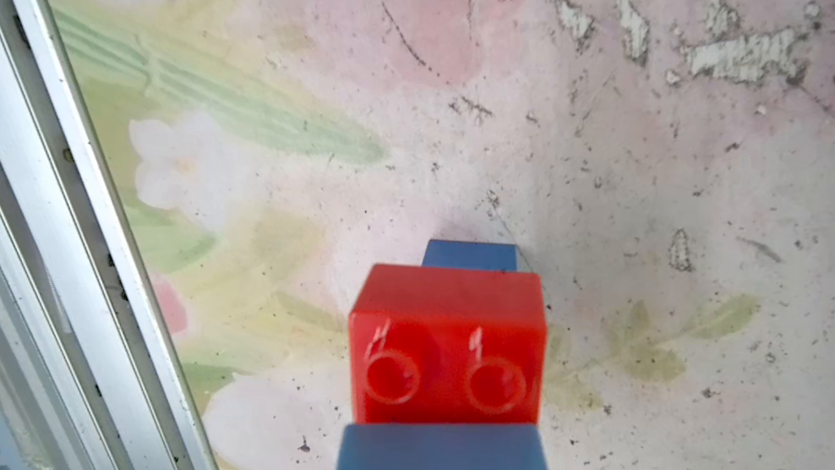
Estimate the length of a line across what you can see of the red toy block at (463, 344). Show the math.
Real span ≈ 3.2 cm
Edges: (349, 343), (545, 346)
Span in the image = √((545 − 349)² + (346 − 343)²) = 196 px
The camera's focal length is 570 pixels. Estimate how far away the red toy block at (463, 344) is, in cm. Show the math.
Depth = focal length × real span ÷ span in the image = 570 × 3.2 ÷ 196 = 9.3 cm
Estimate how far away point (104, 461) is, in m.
0.27
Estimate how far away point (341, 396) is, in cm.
24.0
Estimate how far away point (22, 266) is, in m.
0.23
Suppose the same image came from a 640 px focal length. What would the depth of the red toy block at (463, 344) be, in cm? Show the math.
Depth = focal length × real span ÷ span in the image = 640 × 3.2 ÷ 196 = 10.4 cm
